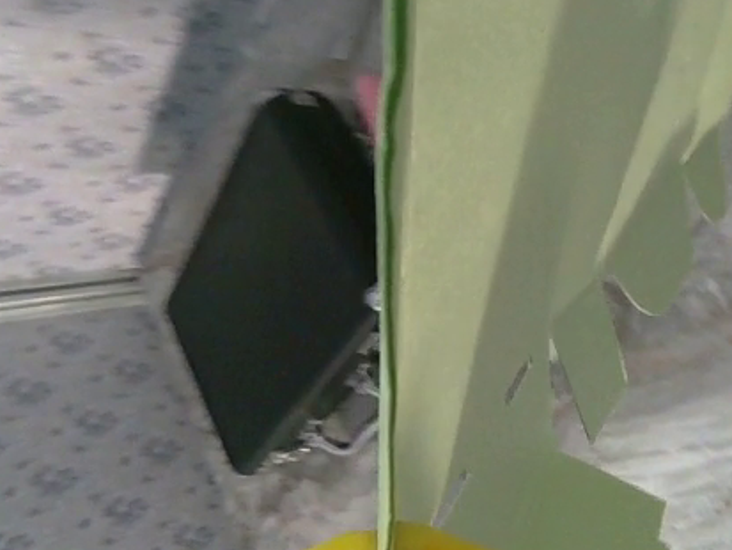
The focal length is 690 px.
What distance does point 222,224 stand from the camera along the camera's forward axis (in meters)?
0.600

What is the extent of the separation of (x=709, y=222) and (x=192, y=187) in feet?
1.934

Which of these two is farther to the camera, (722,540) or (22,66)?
(22,66)

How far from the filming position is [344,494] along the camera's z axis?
2.032ft

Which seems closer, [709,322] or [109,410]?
[709,322]

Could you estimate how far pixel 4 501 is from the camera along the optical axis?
75.0 centimetres

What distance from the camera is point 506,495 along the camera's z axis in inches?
6.14

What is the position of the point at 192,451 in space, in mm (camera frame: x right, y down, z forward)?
(-223, 228, 885)

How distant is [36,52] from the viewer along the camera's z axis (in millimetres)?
620

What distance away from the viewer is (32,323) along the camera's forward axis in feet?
2.912

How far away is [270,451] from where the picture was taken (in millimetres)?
598

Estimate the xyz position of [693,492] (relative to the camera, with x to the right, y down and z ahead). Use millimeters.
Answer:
(178, 118, 366)

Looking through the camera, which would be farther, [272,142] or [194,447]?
[194,447]

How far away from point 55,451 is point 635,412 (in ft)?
2.221

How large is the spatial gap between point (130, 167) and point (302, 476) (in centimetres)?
39.9

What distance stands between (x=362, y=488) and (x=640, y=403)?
288mm

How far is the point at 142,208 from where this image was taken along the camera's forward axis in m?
0.868
